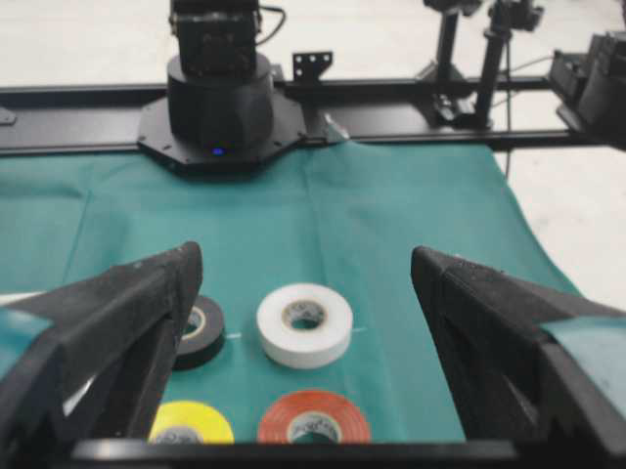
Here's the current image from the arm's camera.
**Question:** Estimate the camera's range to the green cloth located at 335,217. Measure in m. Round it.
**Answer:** 0.66 metres or so.

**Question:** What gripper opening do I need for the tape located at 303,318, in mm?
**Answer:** Looks like 75 millimetres.

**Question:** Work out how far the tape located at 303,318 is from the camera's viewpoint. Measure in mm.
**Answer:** I'd estimate 529 millimetres.

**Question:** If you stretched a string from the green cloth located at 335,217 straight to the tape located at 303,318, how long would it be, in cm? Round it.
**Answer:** Roughly 16 centimetres in a straight line.

